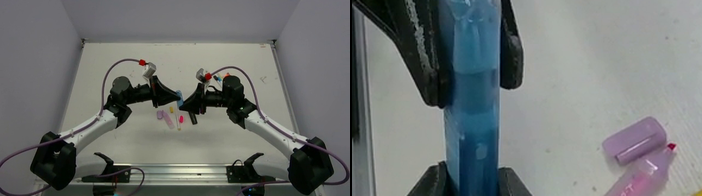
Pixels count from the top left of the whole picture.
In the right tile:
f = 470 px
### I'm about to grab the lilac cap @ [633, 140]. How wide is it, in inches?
~1 in

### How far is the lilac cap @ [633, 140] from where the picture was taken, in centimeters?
~34 cm

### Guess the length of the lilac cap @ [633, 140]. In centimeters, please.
~4 cm

